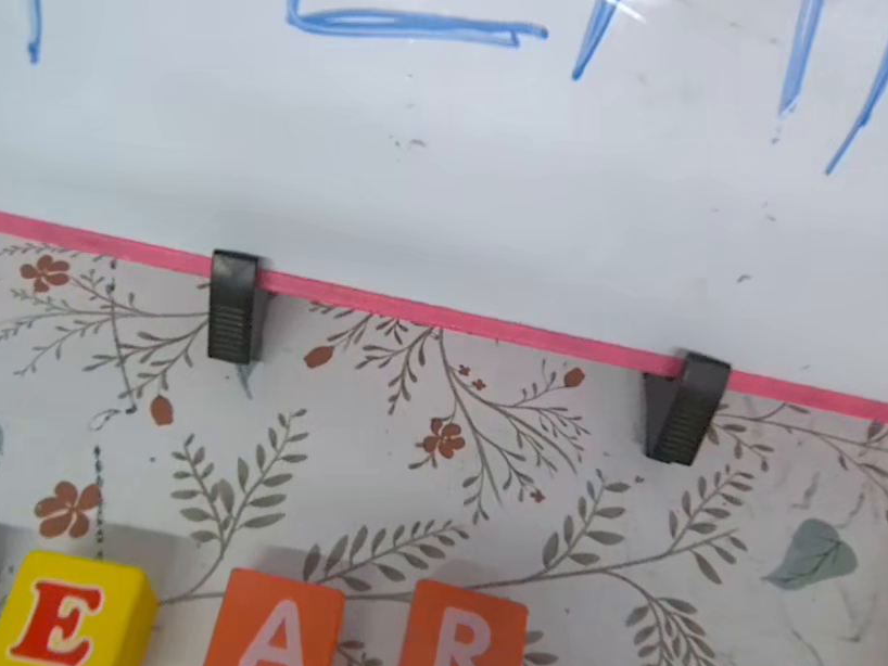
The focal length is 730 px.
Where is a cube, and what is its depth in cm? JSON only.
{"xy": [280, 620], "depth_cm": 18.1}
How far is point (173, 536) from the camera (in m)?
0.203
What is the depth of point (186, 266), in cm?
21.8
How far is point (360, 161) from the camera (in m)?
0.204
